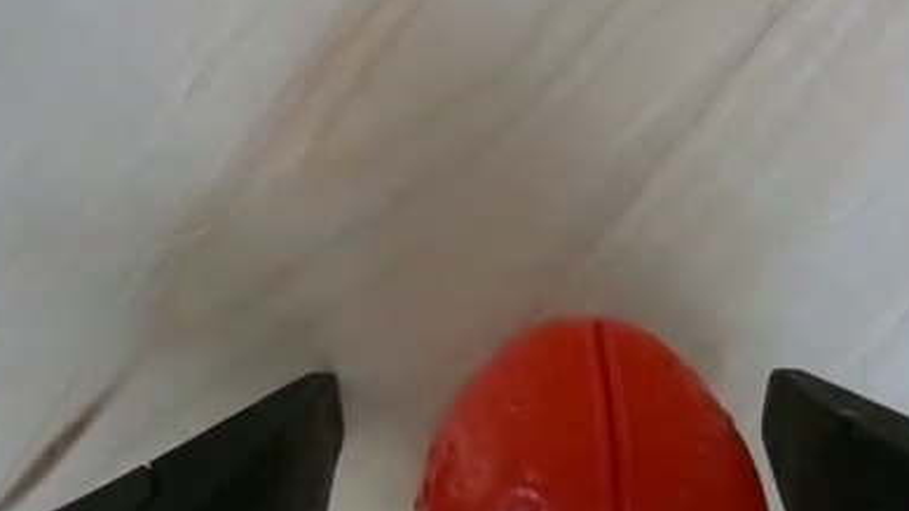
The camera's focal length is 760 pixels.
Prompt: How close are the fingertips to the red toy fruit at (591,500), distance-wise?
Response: The gap is 2.7 centimetres.

